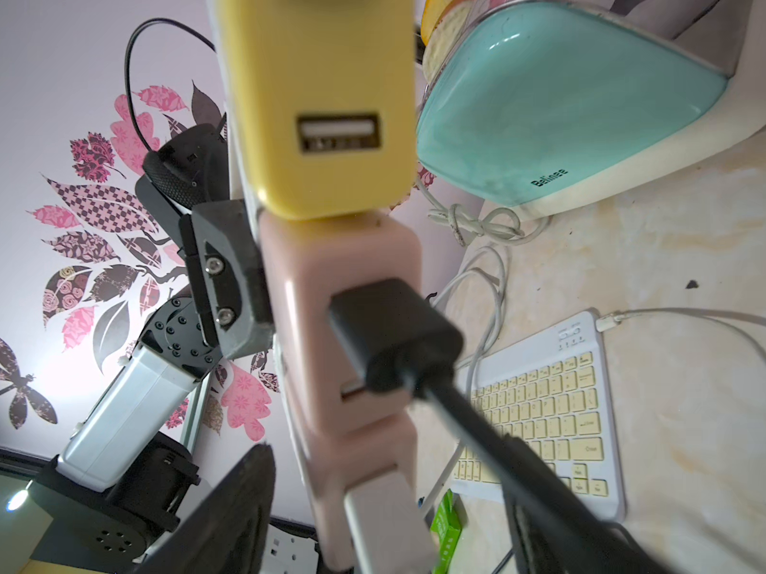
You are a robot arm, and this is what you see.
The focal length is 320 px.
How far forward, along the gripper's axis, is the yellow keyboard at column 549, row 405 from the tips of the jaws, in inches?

About 6 in.

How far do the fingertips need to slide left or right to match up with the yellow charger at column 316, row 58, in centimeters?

Left by 1 cm.

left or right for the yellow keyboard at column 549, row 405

Right.

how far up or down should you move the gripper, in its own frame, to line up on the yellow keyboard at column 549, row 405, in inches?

Down by 6 in.

